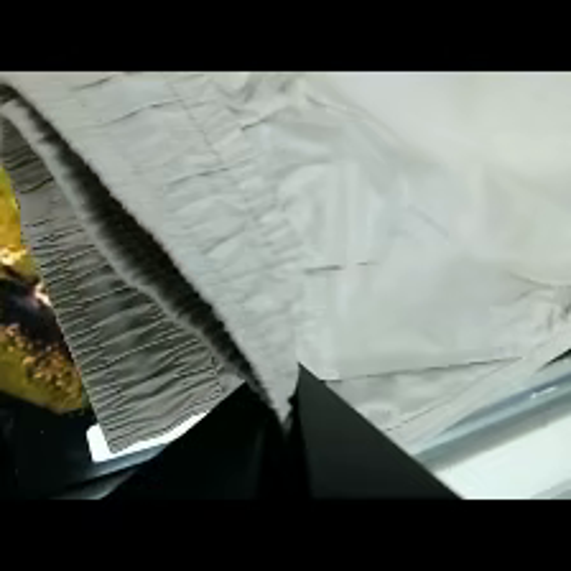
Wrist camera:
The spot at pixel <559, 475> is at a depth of 17.4 in.
